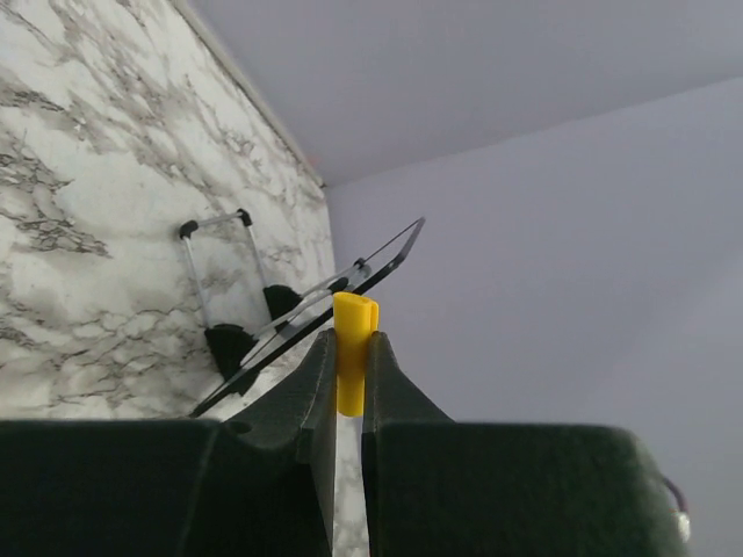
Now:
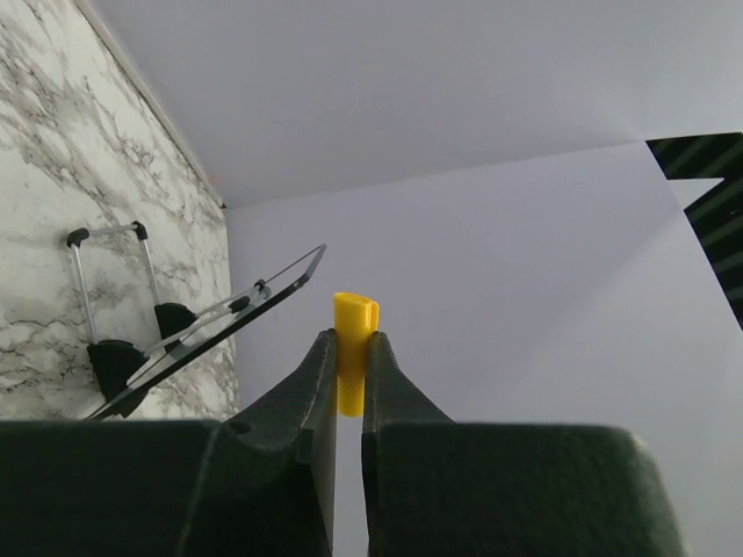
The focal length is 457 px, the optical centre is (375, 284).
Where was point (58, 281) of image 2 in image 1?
[175, 271]
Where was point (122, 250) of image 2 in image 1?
[229, 237]
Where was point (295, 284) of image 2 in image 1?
[390, 265]
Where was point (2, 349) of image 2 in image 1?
[132, 337]
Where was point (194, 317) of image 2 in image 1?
[299, 298]
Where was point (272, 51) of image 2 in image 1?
[358, 20]
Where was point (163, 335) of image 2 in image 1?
[272, 317]
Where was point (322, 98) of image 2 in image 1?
[413, 62]
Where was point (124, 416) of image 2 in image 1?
[241, 394]
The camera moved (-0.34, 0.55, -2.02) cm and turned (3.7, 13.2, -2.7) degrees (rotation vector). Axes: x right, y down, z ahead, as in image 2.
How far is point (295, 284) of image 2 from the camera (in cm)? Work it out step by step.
In image 1: (390, 265)
Lens distortion: small
Without the rotation = (390, 265) rotated by (-3.7, -13.2, 2.7) degrees = (284, 293)
Disparity in x = 284 - 295 = -11 px
Pixels from centre = 284 - 375 = -91 px
Depth = (focal length * move right - pixels from centre * move ahead) / disparity = (457 * (-0.34) - (-91) * (-2.02)) / (-11) = (-155.38 - 183.82) / (-11) = -339.2 / (-11) = 30.8 cm
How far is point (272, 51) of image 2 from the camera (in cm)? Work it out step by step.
In image 1: (358, 20)
Lens distortion: small
Without the rotation = (358, 20) rotated by (-3.7, -13.2, 2.7) degrees = (264, 47)
Disparity in x = 264 - 272 = -8 px, too small to triangulate
Depth by eye ~ 62.4 cm
